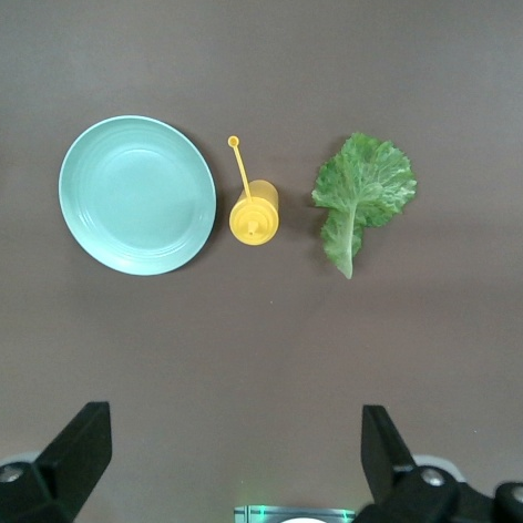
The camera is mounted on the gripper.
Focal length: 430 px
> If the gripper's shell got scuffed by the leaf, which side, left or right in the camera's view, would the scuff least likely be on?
left
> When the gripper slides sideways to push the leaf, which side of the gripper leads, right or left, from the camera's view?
right
